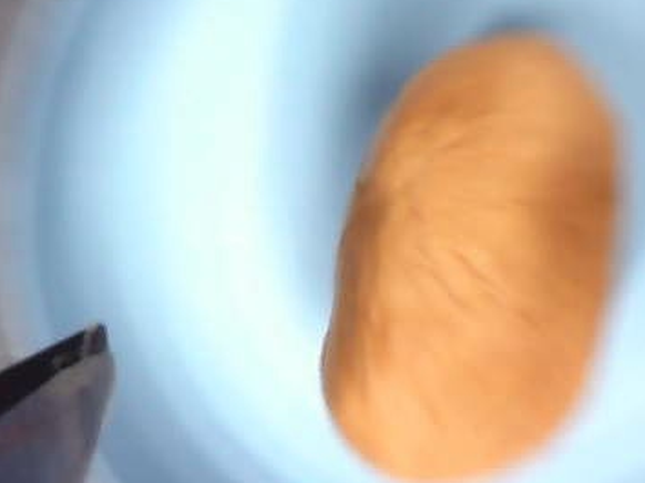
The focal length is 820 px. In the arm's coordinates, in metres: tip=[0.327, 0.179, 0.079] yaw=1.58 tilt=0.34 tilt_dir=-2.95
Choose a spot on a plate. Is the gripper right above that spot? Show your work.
Plate: pixel (192, 119)
Spot straight below the gripper: (406, 336)
Offset right in the picture ~ -0.053 m
Offset up in the picture ~ 0.038 m
Picture right, in the arm's axes = (cos(yaw), sin(yaw)) = (cos(1.58), sin(1.58)) = (-0.009, 1.000)
Picture up, in the arm's axes = (-sin(yaw), cos(yaw)) = (-1.000, -0.009)
Move = offset right * picture right + offset up * picture up = -0.053 * (-0.009, 1.000) + 0.038 * (-1.000, -0.009) = (-0.038, -0.053) m
Goal = tip + move = (0.327, 0.179) + (-0.038, -0.053) = (0.289, 0.126) m
Distance to move = sqrt((-0.038)**2 + (-0.053)**2) = 0.065 m
Lined up (within 0.02 m)? 0.065 >= 0.02, so no
